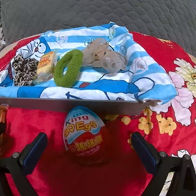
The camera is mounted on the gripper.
**For the log: distance between pixel (101, 41) and pixel (40, 96) in centimetres? No need to be exact.**
The distance is about 13 cm.

**Of the two, pixel (58, 105) and pixel (101, 41), which one is farther back?**
Pixel (101, 41).

**How far is the gray tray at (64, 104) from me, looking through this camera in centimetres? No need to be exact.**
Roughly 13 cm from the viewpoint.

**Tell me: pixel (39, 84) or pixel (86, 132), which is nearer the camera?**
It's pixel (86, 132).

